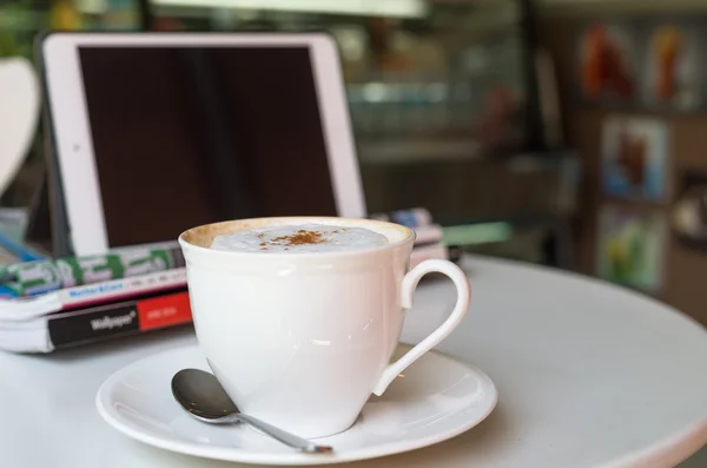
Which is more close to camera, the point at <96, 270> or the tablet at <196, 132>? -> The point at <96, 270>
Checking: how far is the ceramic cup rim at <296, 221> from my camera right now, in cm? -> Around 58.3 centimetres
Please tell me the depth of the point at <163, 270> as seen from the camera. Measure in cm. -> Around 69.2 centimetres
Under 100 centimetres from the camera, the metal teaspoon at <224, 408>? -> Yes
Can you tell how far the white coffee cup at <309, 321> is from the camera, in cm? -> Around 50.8 centimetres
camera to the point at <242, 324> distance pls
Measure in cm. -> Around 51.3 centimetres
